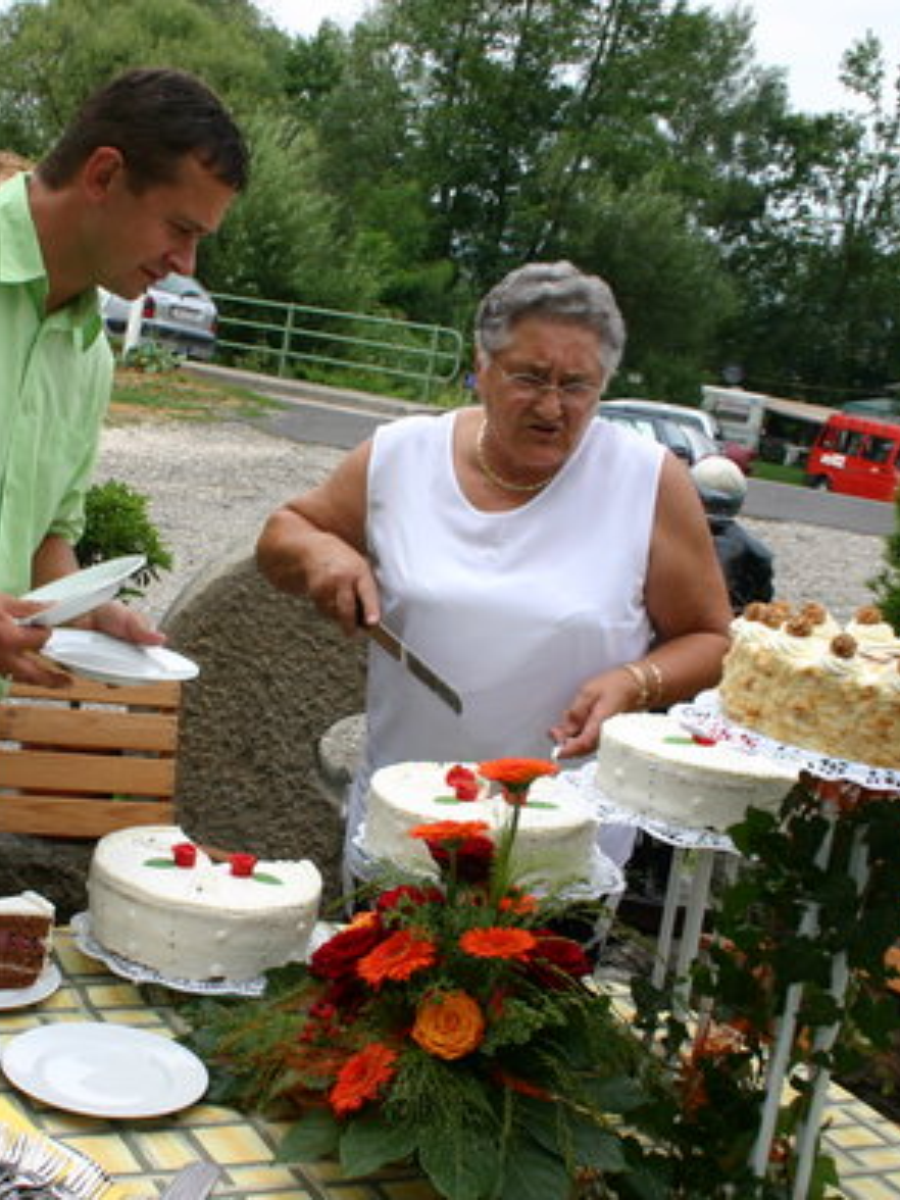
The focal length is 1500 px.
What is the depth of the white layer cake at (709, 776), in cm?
189.9
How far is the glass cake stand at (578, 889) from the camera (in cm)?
203.5
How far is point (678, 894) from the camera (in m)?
1.995
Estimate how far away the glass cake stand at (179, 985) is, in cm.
210.4
